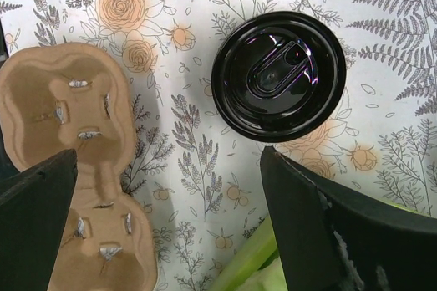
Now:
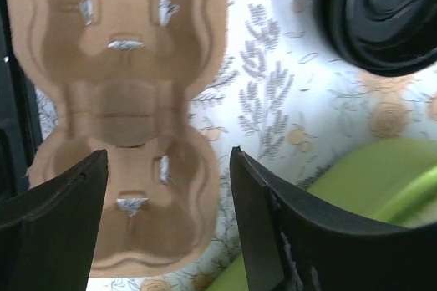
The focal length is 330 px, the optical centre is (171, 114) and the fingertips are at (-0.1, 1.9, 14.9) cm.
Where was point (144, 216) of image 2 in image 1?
[115, 261]
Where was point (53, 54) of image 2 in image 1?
[31, 150]
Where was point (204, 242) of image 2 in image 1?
[149, 283]
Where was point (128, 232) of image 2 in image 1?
[101, 274]
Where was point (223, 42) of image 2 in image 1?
[132, 133]
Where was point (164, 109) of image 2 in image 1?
[107, 181]
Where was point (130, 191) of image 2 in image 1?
[108, 241]
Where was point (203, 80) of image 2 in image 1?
[123, 160]
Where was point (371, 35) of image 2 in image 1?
[270, 108]
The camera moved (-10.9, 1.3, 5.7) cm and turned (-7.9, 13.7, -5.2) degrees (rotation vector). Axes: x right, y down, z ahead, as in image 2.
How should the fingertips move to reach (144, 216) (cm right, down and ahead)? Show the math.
Same point in image 1: (115, 261)
Lens distortion: small
Without the rotation = (115, 261) rotated by (7.9, -13.7, 5.2) degrees = (22, 209)
Parallax in x = 22 − 144 = -122 px
Pixels from centre = 22 − 171 = -149 px
Depth = (focal length × move right − pixels from centre × move ahead) / parallax = (330 × (-10.9) − (-149) × 5.7) / (-122) = (-3597 − (-849.3)) / (-122) = -2747.7 / (-122) = 22.5 cm
Right of the camera = (x − centre x) × depth / focal length = (144 − 171) × 22.5 / 330 = -1.8 cm
Down from the camera = (y − centre y) × depth / focal length = (216 − 114) × 22.5 / 330 = 7.0 cm
Offset = (right, down, depth) − fingertips = (-1.8, 7.0, 22.5) − (-0.1, 1.9, 14.9) = (-1.7, 5.1, 7.6) cm
If I closed now, would that point be between the fingertips? no
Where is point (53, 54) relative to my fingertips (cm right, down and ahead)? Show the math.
Same point in image 1: (31, 150)
Lens distortion: small
Without the rotation = (31, 150) rotated by (7.9, -13.7, 5.2) degrees = (-75, 87)
Parallax in x = -75 − 53 = -128 px
Pixels from centre = -75 − 171 = -246 px
Depth = (focal length × move right − pixels from centre × move ahead) / parallax = (330 × (-10.9) − (-246) × 5.7) / (-128) = (-3597 − (-1402.2)) / (-128) = -2194.8 / (-128) = 17.1 cm
Right of the camera = (x − centre x) × depth / focal length = (53 − 171) × 17.1 / 330 = -6.1 cm
Down from the camera = (y − centre y) × depth / focal length = (54 − 114) × 17.1 / 330 = -3.1 cm
Offset = (right, down, depth) − fingertips = (-6.1, -3.1, 17.1) − (-0.1, 1.9, 14.9) = (-6.0, -5.0, 2.2) cm
If I closed now, would that point be between the fingertips? no
